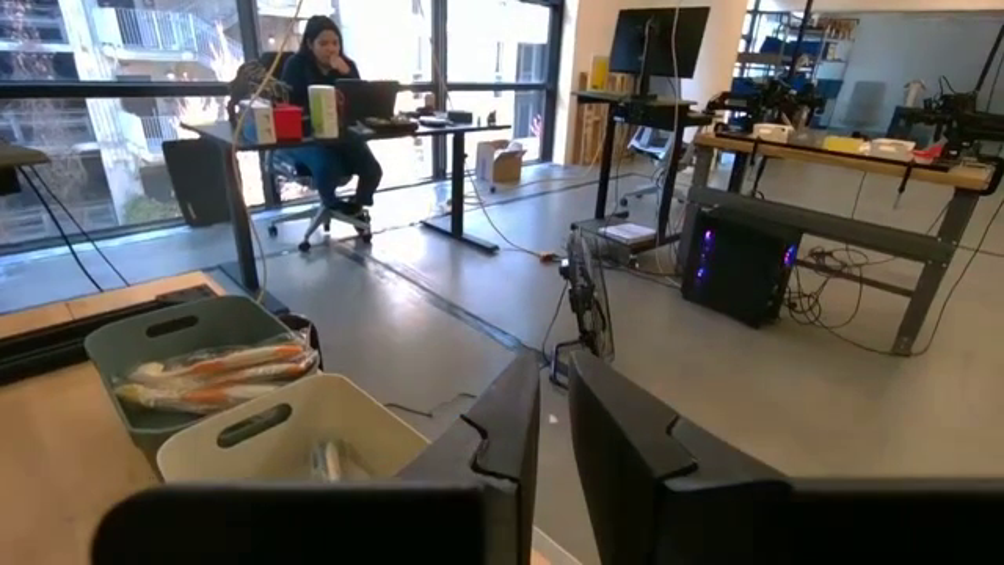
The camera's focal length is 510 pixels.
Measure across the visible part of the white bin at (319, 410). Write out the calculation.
True span ~ 15.2 cm
Edge pixels: (186, 429), (406, 425)
Apparent span = sqrt((406 - 186)**2 + (429 - 425)**2) = 220 px
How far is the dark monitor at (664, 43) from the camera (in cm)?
293.0
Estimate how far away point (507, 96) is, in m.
4.916
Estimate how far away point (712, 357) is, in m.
2.265
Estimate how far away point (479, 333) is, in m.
2.323
